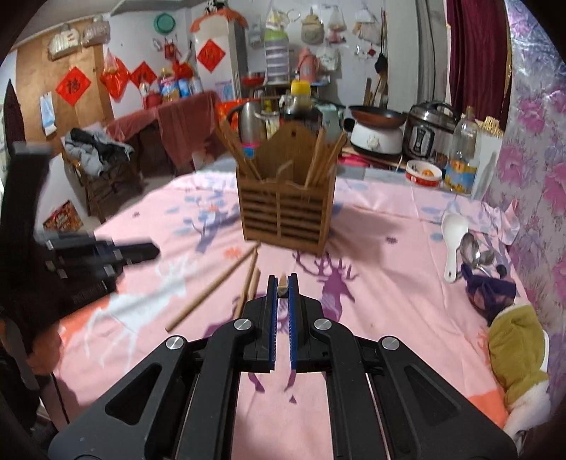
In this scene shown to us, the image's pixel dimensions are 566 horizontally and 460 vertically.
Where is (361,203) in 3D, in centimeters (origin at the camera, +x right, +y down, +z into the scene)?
(17.6, -5.0, 47.3)

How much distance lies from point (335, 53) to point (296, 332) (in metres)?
2.484

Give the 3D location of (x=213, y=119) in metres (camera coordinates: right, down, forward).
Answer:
(-0.715, -1.080, 1.938)

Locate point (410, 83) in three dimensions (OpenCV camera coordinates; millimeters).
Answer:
(1214, -1365, 1486)

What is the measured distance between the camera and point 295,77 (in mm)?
1841

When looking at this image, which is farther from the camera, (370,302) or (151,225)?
(151,225)

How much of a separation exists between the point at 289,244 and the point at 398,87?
2.131 meters

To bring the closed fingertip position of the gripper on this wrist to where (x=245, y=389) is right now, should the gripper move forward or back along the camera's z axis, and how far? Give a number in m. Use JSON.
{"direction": "forward", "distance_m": 0.043}

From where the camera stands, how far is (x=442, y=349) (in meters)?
0.175

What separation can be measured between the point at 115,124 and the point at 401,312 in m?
2.396

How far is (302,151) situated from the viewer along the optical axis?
0.331 metres

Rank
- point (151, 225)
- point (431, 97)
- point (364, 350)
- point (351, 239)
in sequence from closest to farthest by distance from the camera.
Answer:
point (364, 350), point (351, 239), point (151, 225), point (431, 97)

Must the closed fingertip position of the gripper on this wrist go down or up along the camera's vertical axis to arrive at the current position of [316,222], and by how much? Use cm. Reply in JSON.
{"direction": "up", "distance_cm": 4.2}

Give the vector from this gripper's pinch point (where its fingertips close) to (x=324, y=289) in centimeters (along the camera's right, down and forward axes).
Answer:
(5.5, 4.9, 15.5)

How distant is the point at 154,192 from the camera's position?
59.2 cm

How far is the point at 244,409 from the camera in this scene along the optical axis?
15.4 cm

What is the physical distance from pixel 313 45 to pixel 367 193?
218.4 cm

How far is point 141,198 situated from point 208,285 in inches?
74.53

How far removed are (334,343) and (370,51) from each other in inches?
98.66

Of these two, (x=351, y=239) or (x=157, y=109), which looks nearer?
(x=351, y=239)

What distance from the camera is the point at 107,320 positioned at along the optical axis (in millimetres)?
218

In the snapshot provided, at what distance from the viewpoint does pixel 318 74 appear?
1780 mm

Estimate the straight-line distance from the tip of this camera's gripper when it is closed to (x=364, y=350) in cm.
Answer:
7.0

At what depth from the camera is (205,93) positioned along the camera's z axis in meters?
1.744

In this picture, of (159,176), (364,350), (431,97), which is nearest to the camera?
(364,350)

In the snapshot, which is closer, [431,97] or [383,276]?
[383,276]

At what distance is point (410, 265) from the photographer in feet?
0.998
